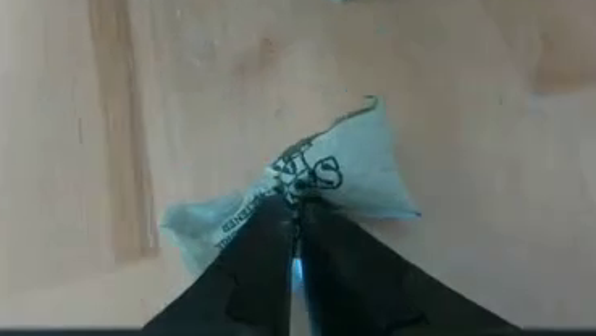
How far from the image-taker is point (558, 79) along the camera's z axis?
0.117m

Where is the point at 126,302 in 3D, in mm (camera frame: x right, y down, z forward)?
(-37, 29, 111)

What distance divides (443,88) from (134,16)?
0.271 feet

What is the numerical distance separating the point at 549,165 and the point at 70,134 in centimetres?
11.0

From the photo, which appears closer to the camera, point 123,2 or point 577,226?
point 577,226

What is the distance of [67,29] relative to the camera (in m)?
0.139

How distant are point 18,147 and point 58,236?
0.093 ft

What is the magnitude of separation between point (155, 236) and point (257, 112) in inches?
1.45

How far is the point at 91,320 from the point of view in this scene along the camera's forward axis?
0.363 ft

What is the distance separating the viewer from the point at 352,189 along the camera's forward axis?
4.22 inches

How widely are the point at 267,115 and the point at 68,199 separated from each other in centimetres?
5.1

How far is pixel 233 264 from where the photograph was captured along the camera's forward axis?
0.076m

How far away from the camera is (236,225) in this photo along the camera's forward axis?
11.3cm

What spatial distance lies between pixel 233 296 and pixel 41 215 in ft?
0.250

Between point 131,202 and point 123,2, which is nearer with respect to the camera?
point 131,202

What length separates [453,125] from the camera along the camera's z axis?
0.382 ft

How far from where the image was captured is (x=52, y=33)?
0.139 meters

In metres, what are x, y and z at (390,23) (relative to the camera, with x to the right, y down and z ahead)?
(0.022, -0.035, 0.127)

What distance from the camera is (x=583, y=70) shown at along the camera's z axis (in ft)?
0.385

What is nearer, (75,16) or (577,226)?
(577,226)

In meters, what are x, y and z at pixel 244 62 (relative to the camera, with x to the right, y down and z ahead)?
(-0.013, -0.026, 0.128)
